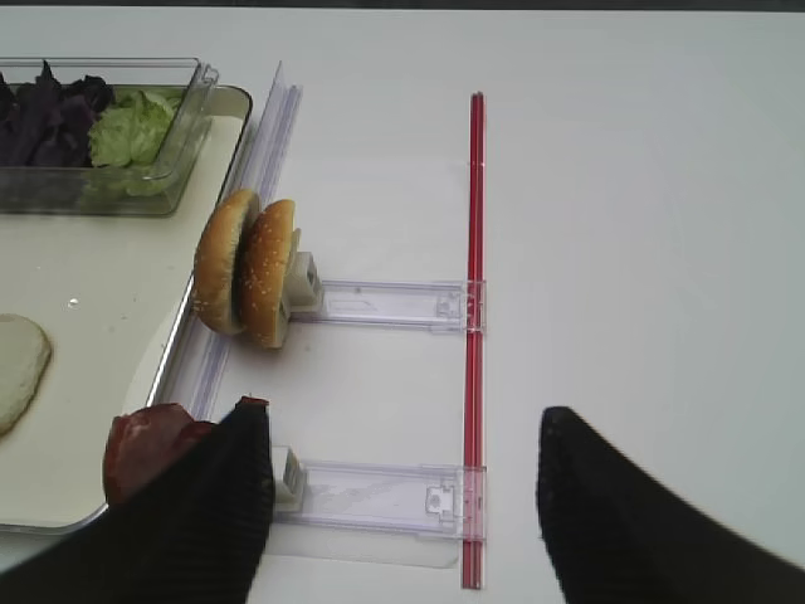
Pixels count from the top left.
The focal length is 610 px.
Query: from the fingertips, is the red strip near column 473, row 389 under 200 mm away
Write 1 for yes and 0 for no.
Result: 0
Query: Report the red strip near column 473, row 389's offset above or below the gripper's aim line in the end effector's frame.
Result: down 123 mm
